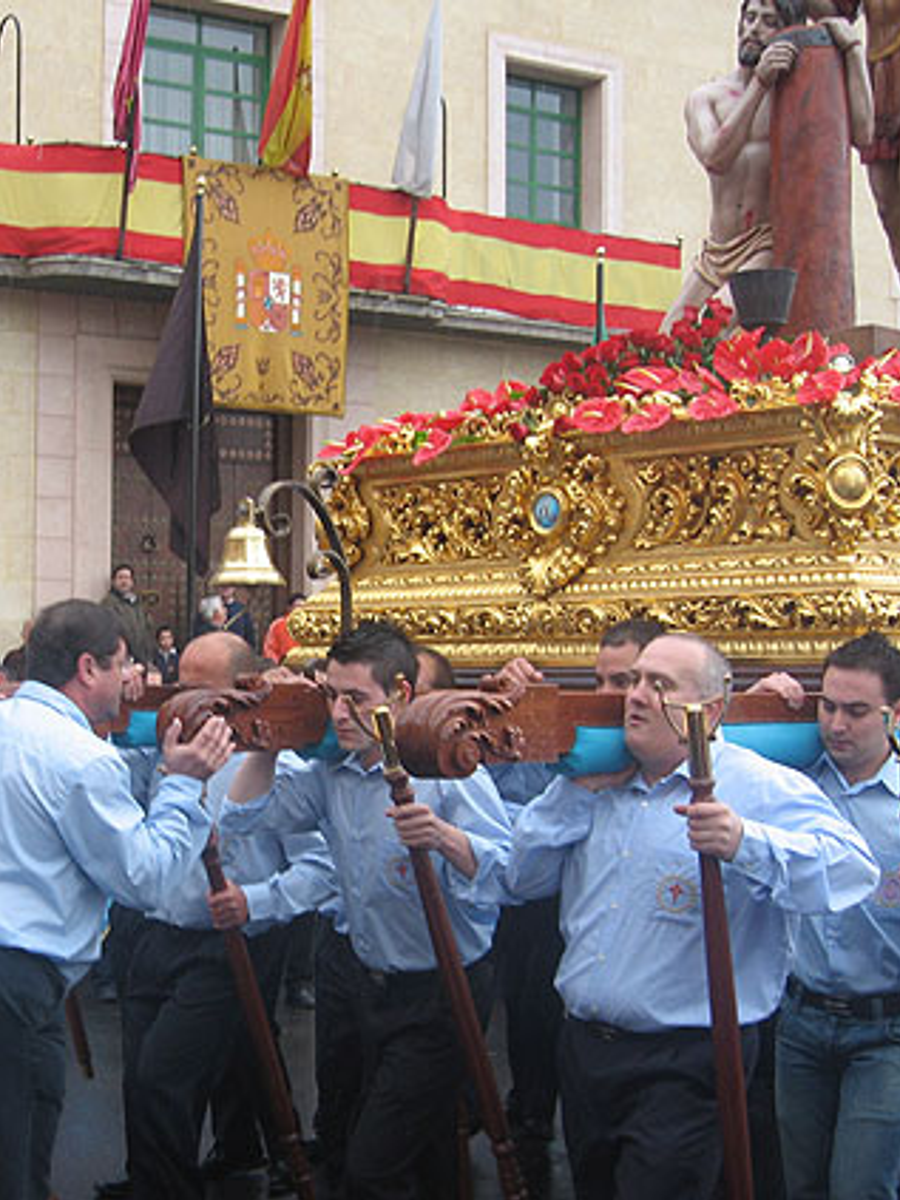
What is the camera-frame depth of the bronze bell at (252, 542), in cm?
702.7
